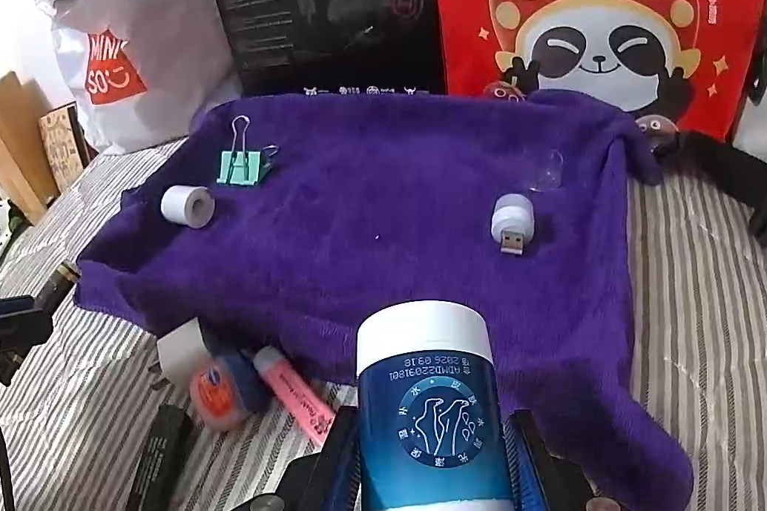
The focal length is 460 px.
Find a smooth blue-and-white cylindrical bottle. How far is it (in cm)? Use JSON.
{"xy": [436, 498], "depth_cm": 8.8}
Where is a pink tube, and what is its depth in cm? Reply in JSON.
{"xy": [313, 414], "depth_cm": 19.2}
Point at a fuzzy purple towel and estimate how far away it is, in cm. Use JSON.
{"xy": [371, 210], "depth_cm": 28.4}
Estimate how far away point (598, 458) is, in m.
0.164
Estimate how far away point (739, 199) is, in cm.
27.1
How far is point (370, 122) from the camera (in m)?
0.326
